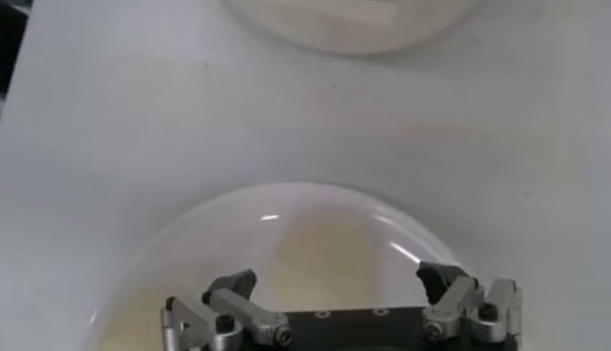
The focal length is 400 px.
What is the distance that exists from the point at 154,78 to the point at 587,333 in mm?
415

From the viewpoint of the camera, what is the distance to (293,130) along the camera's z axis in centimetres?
34.1

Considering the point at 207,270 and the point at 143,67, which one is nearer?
the point at 207,270

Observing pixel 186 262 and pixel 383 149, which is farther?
pixel 383 149

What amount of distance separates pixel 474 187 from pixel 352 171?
104mm

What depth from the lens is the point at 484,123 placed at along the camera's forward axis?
34.4 cm

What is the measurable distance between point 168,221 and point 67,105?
0.426 ft

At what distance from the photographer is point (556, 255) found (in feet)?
1.069

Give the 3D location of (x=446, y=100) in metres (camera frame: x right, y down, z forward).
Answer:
(0.123, -0.066, 0.347)

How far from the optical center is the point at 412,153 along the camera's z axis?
0.339m

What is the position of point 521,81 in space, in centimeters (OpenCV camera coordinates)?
(19.2, -8.3, 35.0)

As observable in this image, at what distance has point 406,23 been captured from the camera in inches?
11.21

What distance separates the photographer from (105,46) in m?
0.348

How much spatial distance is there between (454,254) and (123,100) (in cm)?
30.3

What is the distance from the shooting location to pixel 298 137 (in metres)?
0.340

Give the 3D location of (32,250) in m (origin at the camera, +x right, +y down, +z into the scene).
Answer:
(-0.214, 0.059, 0.320)

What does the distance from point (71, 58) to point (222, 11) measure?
5.27 inches

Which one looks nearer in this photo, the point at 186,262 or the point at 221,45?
the point at 186,262

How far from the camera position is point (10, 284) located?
0.315 m

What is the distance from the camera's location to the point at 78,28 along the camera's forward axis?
1.146 feet

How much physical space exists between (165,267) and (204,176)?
0.077m
